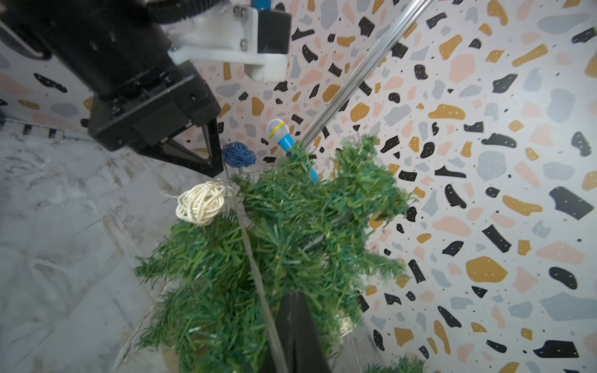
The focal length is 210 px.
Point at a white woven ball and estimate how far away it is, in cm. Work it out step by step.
Pixel: (200, 202)
Opposite edges: (197, 225), (204, 183)
Size in the image = √((204 - 197)² + (225 - 183)²) = 43 px
Real size ≈ 3.3 cm
Distance from the camera = focal length × real size / size in the image = 210 × 3.3 / 43 = 16.1 cm
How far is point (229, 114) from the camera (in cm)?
60.7
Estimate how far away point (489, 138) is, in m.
0.47
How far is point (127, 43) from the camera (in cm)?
11.1
